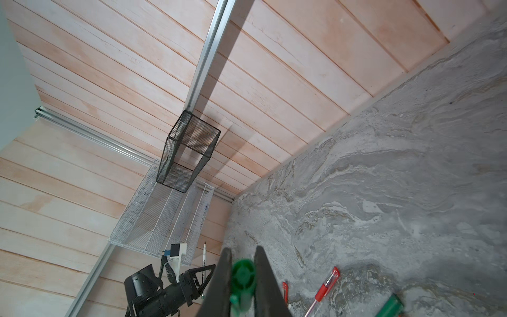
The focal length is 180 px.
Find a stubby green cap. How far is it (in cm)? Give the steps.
Pixel: (242, 276)
Edge pixels: (230, 287), (255, 288)
Size in the image = √((255 - 230)² + (288 - 287)²) = 25 px
True size ≈ 1.0 cm
Distance from the camera = focal length × true size / size in the image = 180 × 1.0 / 25 = 7.2 cm
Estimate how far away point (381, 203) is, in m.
0.30
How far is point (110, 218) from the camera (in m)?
0.74
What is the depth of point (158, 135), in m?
0.76
